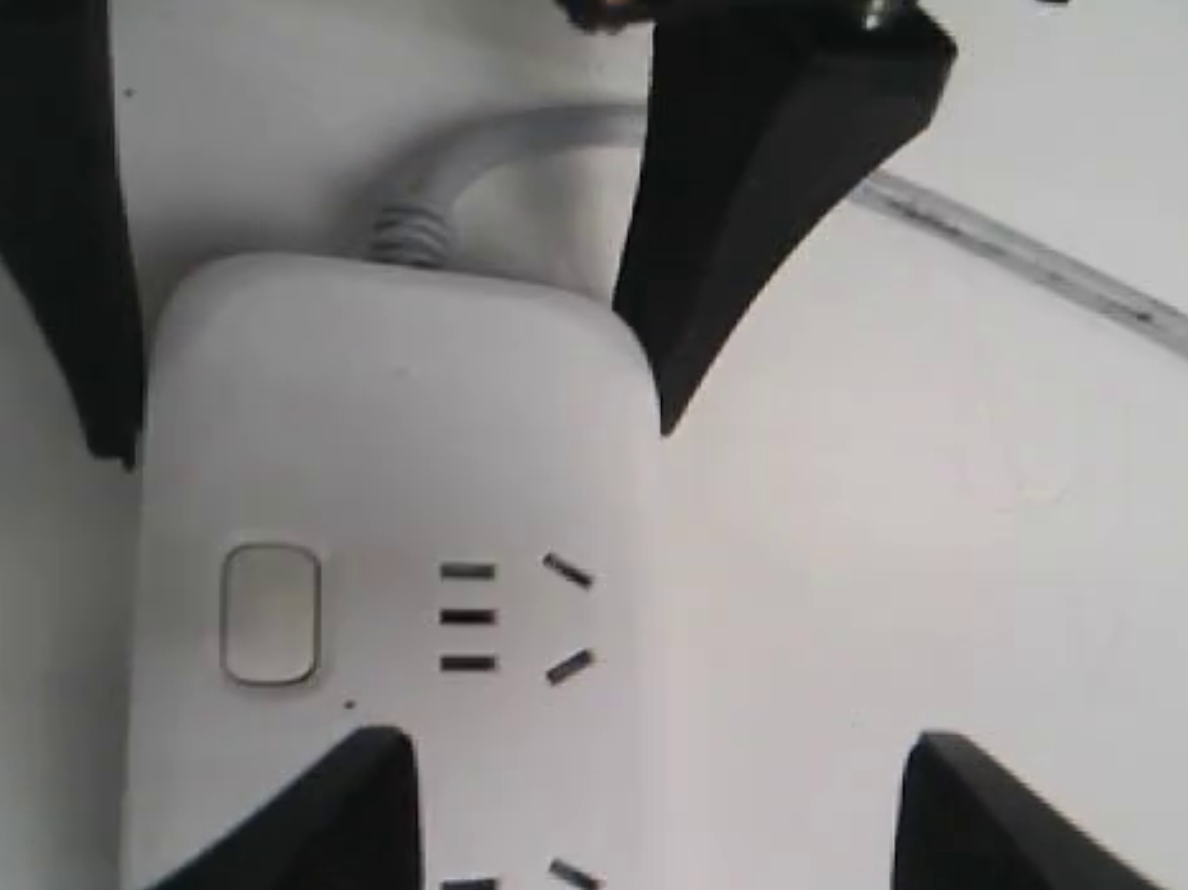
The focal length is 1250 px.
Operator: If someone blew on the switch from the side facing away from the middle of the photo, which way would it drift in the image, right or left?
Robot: Right.
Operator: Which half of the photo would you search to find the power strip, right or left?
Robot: Left.
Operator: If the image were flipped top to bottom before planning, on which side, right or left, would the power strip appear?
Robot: Left.
